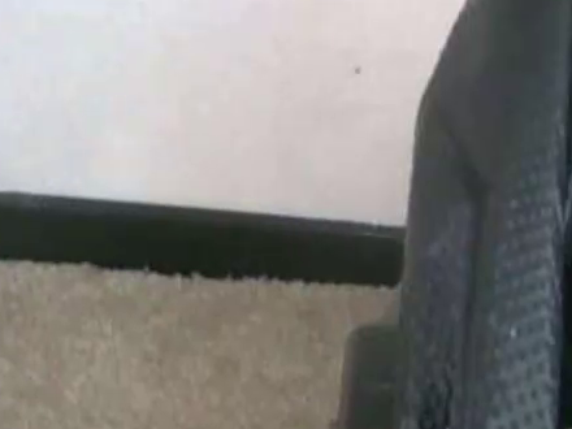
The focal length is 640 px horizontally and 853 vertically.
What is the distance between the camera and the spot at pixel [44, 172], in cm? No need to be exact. Approx. 54cm
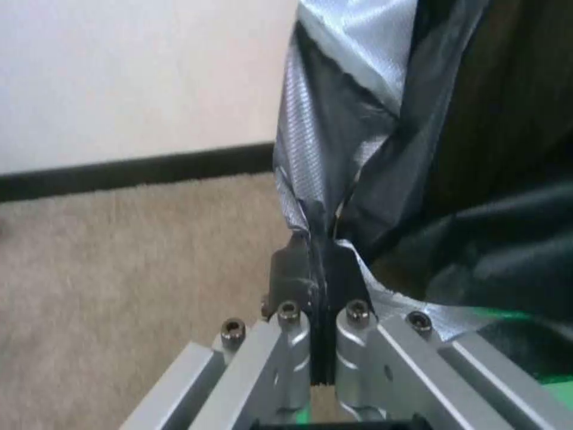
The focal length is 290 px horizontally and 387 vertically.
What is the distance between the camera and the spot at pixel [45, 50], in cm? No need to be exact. Approx. 48cm
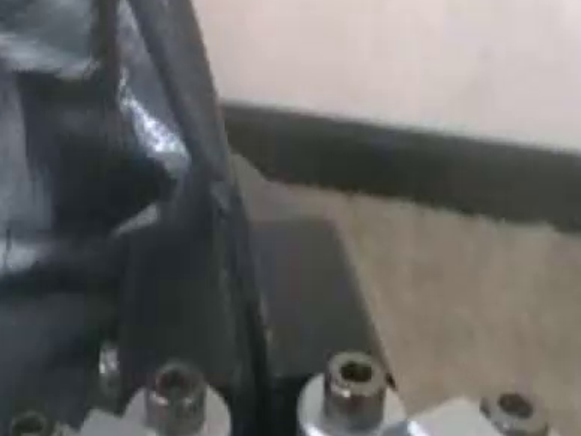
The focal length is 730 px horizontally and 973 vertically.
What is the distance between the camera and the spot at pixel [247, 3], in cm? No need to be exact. Approx. 48cm
